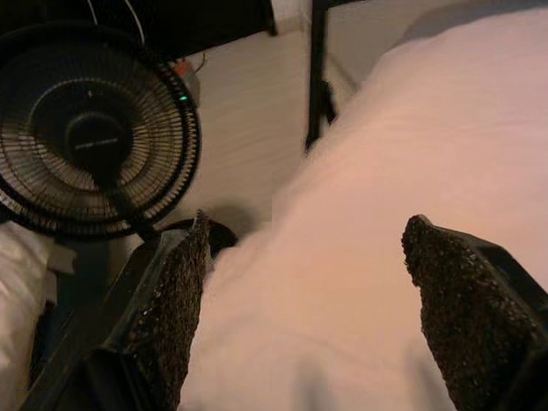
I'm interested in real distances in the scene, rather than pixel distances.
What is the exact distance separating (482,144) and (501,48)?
0.403ft

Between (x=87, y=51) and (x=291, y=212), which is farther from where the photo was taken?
(x=87, y=51)

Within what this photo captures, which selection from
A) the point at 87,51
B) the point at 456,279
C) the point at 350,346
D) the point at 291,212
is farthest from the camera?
the point at 87,51

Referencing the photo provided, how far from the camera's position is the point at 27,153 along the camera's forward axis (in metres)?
0.492

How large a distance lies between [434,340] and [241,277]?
0.495 feet

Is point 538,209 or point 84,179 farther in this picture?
point 84,179

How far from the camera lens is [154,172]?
1.882 feet

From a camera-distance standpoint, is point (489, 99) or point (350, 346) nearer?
point (350, 346)

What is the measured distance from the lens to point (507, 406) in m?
0.067

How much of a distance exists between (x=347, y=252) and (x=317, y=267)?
0.066 feet

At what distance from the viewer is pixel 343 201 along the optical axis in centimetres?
23.0

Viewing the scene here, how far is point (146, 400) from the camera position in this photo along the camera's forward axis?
0.066 metres

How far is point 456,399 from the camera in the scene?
0.079 meters

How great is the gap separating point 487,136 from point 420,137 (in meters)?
0.040

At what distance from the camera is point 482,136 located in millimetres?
224

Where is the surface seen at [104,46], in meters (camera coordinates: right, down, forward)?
(-0.214, -0.201, 0.445)

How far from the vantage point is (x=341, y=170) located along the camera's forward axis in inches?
9.87

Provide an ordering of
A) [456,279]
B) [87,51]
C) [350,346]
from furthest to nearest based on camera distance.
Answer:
[87,51], [350,346], [456,279]

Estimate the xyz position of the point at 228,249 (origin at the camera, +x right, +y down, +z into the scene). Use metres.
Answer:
(-0.032, 0.031, 0.252)

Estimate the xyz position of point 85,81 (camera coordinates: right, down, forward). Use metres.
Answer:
(-0.248, -0.164, 0.465)

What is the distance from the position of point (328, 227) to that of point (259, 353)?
8.4 centimetres

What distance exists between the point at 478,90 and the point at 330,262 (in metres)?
0.172

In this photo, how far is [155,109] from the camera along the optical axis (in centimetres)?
52.3
